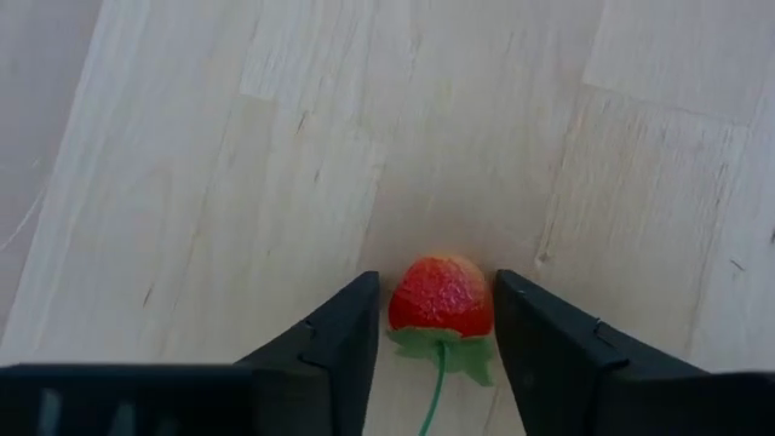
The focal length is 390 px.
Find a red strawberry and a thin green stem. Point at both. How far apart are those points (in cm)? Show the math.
Red strawberry: pixel (440, 310), depth: about 8.8 cm
Thin green stem: pixel (442, 345), depth: about 9.1 cm
Difference in the image plane: about 0.9 cm
Depth difference = 9.1 - 8.8 = 0.3 cm
Distance = sqrt(difference in the image plane^2 + depth difference^2) = sqrt(0.9^2 + 0.3^2) = 0.9 cm
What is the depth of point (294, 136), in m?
0.100
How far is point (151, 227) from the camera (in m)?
0.100
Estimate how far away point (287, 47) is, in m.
0.100
